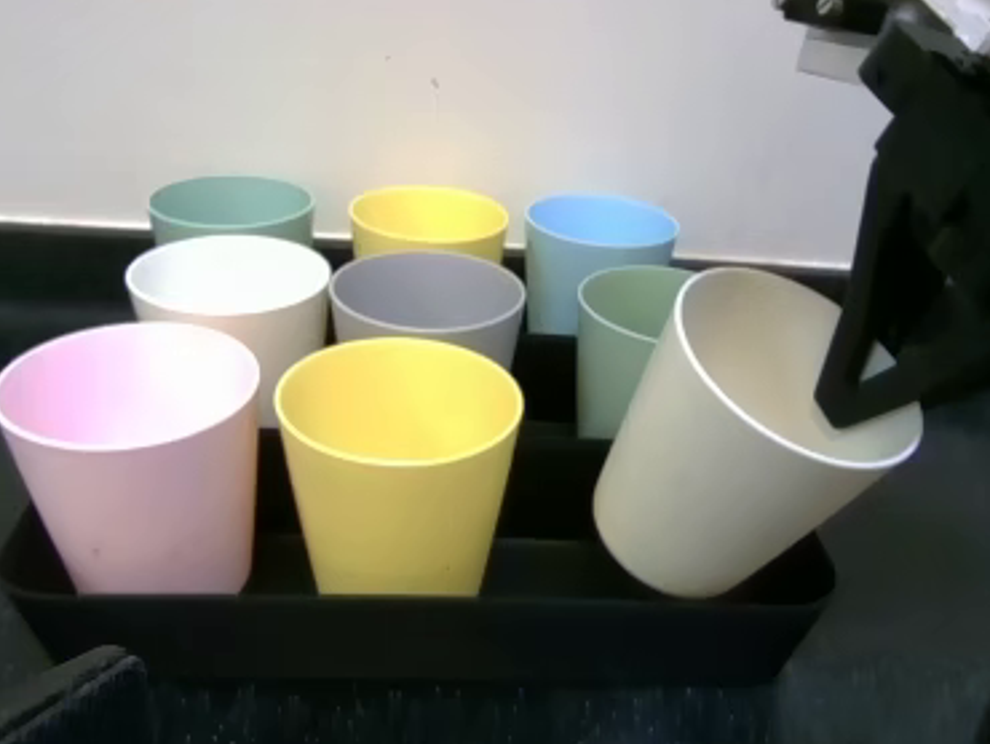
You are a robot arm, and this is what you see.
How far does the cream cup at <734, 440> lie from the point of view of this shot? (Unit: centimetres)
23.8

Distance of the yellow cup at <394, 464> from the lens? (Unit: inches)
10.1

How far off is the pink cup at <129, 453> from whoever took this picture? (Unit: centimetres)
24.8

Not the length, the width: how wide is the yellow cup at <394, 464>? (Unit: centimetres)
7.0

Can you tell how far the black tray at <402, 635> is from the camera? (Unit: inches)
11.2

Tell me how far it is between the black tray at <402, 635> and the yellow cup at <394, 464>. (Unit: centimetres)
6.4

